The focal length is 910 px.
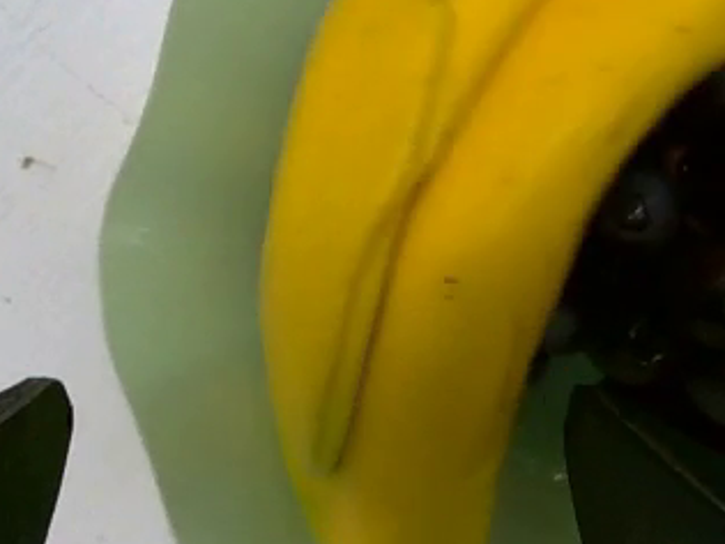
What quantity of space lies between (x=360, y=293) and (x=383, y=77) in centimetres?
3.3

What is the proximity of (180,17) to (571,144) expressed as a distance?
93 mm

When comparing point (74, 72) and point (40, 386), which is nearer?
point (40, 386)

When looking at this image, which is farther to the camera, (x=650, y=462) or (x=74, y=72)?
(x=74, y=72)

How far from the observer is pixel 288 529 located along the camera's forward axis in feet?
0.655

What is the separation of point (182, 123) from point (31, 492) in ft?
0.276

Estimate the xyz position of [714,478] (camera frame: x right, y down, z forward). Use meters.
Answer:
(0.039, 0.023, 0.099)

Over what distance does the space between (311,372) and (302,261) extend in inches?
0.74

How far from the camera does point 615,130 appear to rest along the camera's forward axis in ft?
0.424

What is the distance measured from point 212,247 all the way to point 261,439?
0.044m

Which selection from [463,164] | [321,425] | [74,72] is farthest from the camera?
[74,72]

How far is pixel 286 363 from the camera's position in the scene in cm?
15.6

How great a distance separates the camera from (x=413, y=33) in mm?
132

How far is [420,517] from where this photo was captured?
15.9cm

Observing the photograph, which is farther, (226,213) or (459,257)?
(226,213)

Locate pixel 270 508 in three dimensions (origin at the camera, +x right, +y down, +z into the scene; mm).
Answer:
(-21, 53, 199)

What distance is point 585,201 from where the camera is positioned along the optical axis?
133 millimetres

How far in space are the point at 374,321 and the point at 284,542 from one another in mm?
79

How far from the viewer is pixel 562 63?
0.421 feet

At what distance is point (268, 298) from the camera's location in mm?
157

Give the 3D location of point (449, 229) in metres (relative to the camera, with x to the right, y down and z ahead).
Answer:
(0.013, -0.006, 0.132)

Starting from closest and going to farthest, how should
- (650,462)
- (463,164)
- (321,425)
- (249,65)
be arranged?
(650,462) → (463,164) → (321,425) → (249,65)

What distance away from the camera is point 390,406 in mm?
147
